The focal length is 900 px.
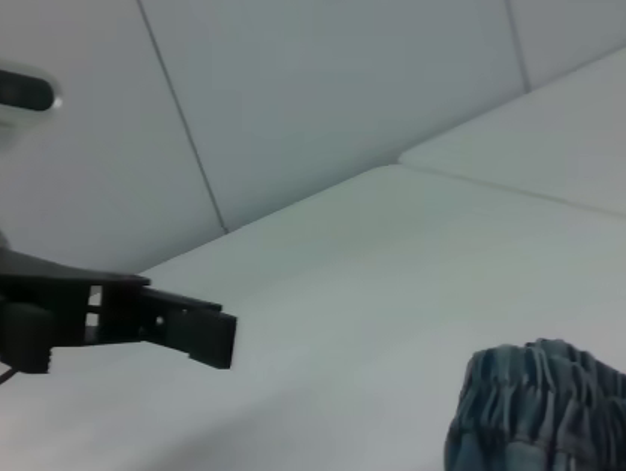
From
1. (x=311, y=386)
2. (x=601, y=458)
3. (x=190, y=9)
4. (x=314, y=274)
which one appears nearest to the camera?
(x=601, y=458)

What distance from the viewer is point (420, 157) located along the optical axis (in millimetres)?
967

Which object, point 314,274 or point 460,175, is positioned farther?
point 460,175

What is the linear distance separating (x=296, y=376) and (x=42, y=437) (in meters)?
0.190

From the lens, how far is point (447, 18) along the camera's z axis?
986 millimetres

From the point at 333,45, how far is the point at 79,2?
0.865ft

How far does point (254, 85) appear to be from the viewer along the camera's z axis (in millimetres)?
919

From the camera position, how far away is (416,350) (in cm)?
59.6

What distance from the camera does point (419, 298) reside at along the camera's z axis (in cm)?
66.5

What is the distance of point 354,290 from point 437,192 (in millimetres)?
188

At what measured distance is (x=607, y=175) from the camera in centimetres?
76.2

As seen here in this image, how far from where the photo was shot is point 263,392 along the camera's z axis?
0.609 m

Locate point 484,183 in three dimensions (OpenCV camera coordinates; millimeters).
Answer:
(158, -48, 837)

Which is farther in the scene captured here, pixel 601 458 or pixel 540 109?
pixel 540 109

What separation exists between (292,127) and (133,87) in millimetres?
174

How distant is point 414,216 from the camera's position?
0.817 meters

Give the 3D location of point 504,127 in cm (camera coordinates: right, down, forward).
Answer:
(20.3, -11.4, 96.5)
